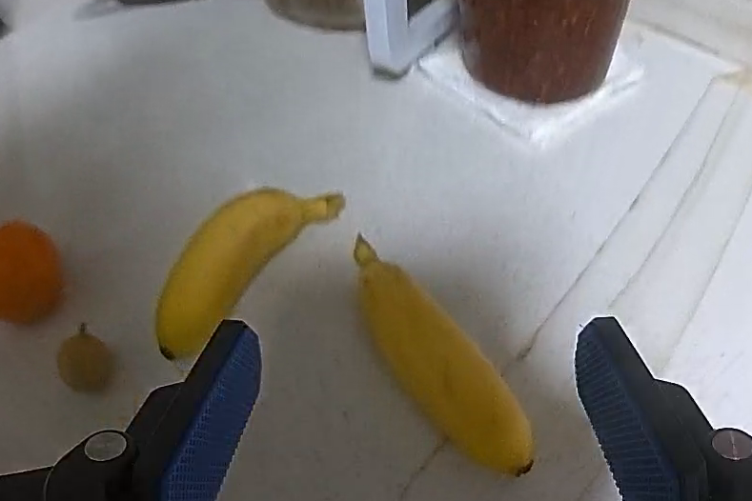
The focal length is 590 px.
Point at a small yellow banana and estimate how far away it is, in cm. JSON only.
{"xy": [453, 383], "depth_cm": 17.9}
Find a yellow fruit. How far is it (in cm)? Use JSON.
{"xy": [87, 361], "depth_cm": 19.2}
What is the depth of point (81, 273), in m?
0.24
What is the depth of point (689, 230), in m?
0.25
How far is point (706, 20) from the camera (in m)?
0.36
